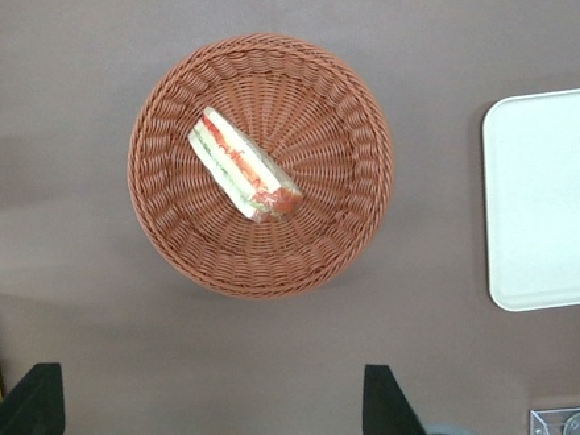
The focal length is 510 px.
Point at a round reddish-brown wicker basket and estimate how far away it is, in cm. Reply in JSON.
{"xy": [343, 111], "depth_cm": 58.1}
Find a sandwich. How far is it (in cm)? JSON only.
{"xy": [241, 165], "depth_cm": 51.7}
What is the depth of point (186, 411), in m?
0.680
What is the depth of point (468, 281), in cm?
64.1
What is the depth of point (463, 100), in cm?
60.1
